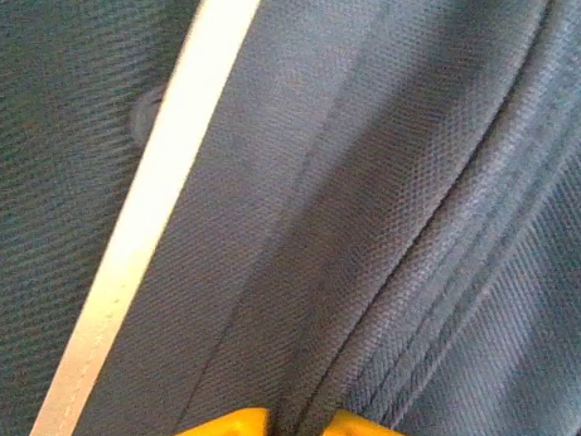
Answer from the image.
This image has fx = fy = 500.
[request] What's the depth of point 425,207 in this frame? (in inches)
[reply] approx. 3.3 inches
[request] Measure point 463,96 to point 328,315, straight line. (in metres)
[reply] approx. 0.045 metres
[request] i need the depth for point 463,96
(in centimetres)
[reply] approx. 8.7 centimetres
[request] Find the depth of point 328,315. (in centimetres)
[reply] approx. 8.9 centimetres
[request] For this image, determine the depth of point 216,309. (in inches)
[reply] approx. 4.1 inches
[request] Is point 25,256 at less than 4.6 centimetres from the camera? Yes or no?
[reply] no
